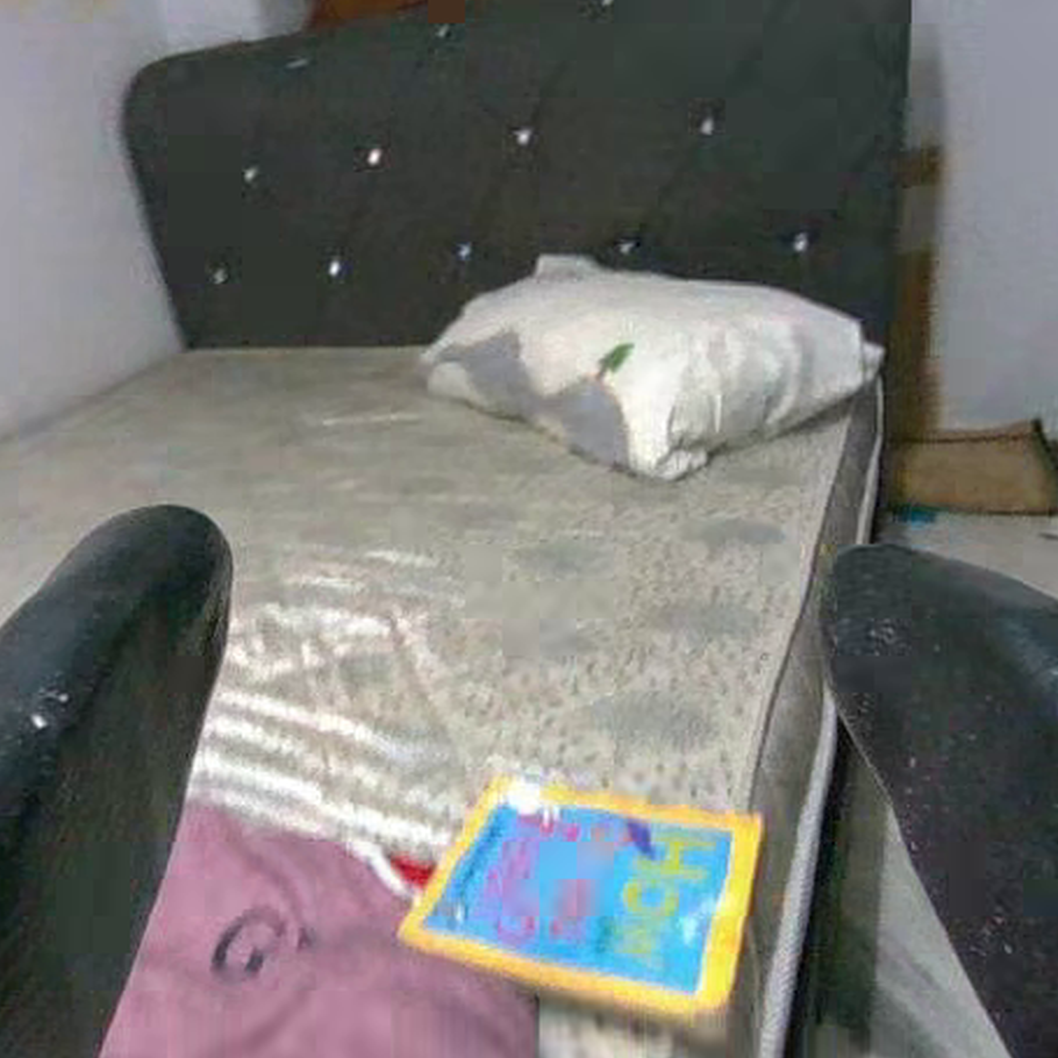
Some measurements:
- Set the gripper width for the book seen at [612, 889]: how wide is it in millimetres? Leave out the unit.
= 182
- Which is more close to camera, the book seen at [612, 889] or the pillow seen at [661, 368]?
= book
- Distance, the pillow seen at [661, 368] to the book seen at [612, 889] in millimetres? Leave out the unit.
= 683
